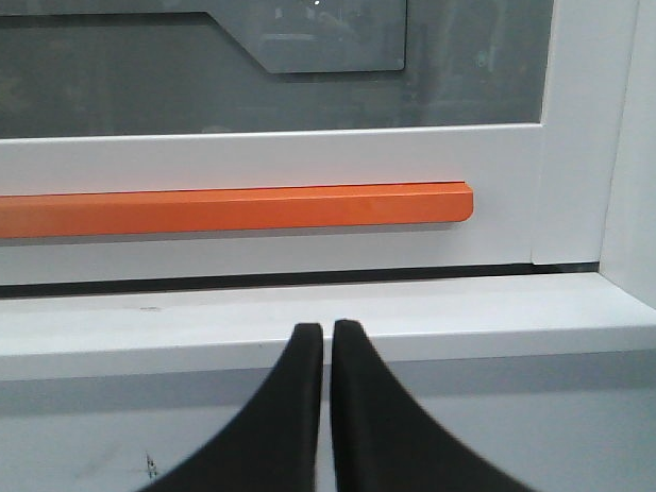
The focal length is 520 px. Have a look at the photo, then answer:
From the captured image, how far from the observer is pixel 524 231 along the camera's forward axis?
15.58 inches

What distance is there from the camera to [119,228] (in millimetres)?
365

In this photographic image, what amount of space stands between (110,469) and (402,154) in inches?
12.07

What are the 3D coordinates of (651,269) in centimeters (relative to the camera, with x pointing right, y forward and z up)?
(21.5, 35.5, -1.5)

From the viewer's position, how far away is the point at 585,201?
1.275 feet

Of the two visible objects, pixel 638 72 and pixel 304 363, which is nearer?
pixel 304 363

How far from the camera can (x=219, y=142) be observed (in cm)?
37.2

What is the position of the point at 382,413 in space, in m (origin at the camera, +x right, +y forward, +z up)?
(0.008, 0.080, -0.025)

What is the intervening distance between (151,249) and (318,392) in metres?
0.31

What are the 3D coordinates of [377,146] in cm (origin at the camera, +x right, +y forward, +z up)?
(3.6, 37.4, 7.2)

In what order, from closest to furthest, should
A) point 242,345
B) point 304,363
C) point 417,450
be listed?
point 417,450, point 304,363, point 242,345

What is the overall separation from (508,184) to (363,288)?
0.427 feet

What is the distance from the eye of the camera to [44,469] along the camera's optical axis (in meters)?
0.38

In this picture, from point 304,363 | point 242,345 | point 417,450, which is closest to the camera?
point 417,450

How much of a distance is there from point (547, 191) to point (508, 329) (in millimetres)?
114

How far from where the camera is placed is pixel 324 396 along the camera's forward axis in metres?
0.11

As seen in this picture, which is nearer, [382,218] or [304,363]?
[304,363]

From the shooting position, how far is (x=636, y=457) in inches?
15.91

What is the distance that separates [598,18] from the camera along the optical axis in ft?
1.15

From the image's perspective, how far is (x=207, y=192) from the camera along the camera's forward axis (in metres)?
0.37

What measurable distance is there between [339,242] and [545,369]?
0.17m

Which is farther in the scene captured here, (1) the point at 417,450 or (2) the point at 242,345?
(2) the point at 242,345

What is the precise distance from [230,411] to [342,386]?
11.84 inches
